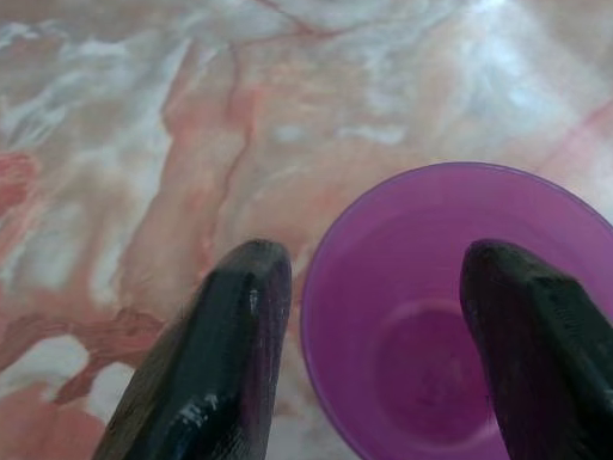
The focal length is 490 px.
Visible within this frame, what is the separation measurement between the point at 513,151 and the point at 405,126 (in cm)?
5.0

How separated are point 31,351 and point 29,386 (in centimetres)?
1.4

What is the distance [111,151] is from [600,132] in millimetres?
233

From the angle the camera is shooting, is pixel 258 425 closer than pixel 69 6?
Yes

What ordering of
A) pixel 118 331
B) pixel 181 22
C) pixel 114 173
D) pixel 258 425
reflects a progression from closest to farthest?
1. pixel 258 425
2. pixel 118 331
3. pixel 114 173
4. pixel 181 22

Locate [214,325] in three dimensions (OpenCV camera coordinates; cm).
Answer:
(-1.2, 1.3, 6.8)

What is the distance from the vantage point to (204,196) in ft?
0.749

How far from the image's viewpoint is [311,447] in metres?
0.170

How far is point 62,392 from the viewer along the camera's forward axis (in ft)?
0.648

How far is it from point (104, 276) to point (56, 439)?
0.065 meters

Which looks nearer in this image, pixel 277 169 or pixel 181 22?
pixel 277 169

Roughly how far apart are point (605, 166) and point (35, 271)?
10.04 inches

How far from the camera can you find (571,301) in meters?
0.068

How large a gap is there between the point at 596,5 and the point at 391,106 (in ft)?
0.417

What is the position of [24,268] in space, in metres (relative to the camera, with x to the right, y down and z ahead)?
(-0.126, 0.017, 0.228)

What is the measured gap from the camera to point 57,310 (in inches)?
8.46

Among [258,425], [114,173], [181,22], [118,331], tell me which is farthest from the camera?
[181,22]

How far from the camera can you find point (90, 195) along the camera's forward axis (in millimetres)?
240

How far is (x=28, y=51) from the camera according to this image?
30.0cm

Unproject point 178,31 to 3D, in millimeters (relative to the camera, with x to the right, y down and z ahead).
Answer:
(-74, -115, 286)

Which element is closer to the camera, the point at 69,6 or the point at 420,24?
the point at 420,24

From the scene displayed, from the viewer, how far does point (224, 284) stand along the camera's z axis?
0.072 metres

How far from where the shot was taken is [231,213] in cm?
22.2
